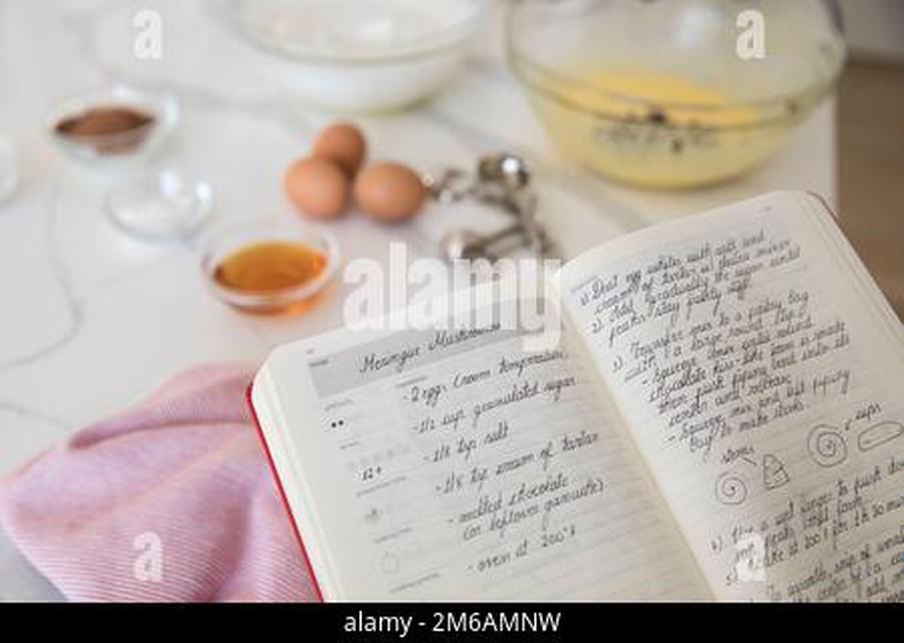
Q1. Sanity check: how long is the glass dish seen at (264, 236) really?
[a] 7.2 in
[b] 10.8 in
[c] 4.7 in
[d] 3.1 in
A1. d

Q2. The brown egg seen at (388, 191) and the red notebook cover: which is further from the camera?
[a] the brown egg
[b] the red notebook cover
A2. a

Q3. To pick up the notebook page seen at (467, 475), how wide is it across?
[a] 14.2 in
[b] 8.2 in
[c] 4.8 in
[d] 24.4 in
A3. c

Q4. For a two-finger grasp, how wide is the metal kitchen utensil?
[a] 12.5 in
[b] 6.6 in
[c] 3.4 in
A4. c

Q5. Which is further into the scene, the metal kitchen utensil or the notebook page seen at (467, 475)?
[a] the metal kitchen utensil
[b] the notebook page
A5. a

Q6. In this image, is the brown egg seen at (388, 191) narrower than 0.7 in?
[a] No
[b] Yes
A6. a

